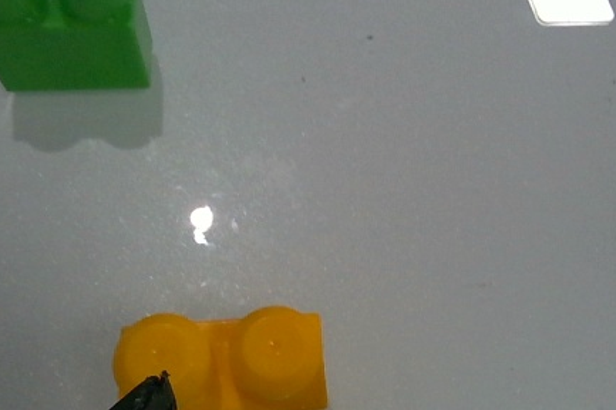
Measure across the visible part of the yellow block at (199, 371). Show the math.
Actual size ≈ 5.8 cm
Opposite edges: (115, 377), (325, 364)
Apparent size = sqrt((325 - 115)^2 + (377 - 364)^2) = 210 px
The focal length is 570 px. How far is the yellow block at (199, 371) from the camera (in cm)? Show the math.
Distance from the camera = focal length * actual size / apparent size = 570 * 5.8 / 210 = 15.7 cm
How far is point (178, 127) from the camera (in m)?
0.26
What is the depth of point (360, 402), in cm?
21.5
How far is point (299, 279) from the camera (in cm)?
23.4
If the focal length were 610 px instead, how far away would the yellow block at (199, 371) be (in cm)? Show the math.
Distance from the camera = focal length * actual size / apparent size = 610 * 5.8 / 210 = 16.8 cm
